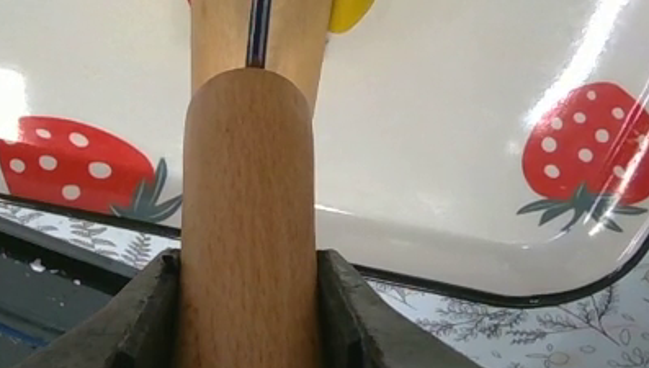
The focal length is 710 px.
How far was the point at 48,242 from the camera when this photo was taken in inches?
12.76

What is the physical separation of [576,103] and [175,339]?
17.9cm

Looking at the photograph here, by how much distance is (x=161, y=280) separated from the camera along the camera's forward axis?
120mm

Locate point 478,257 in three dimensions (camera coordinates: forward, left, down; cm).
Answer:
(30.4, -6.3, 3.1)

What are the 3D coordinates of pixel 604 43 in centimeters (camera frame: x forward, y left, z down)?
(23.5, -8.9, -4.5)

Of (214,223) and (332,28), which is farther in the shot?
(332,28)

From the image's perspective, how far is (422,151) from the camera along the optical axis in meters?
0.270

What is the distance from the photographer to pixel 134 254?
1.062 feet

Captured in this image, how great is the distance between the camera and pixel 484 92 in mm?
251

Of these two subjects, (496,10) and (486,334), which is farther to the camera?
(486,334)

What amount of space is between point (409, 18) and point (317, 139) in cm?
6.0

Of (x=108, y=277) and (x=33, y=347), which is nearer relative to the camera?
(x=108, y=277)

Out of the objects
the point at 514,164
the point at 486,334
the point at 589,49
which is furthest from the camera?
the point at 486,334

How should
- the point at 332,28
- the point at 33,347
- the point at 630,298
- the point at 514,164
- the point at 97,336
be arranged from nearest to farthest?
the point at 97,336
the point at 332,28
the point at 514,164
the point at 630,298
the point at 33,347

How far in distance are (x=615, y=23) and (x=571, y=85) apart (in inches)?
0.98

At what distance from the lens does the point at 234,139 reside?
140 mm

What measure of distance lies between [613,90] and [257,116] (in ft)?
0.495

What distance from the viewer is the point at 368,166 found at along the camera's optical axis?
0.277m

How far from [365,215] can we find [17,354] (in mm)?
221

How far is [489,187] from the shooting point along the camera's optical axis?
0.278 metres

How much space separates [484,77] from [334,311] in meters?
0.151

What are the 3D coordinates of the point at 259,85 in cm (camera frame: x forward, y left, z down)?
(15.1, 1.4, -2.1)

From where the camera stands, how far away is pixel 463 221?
0.291m
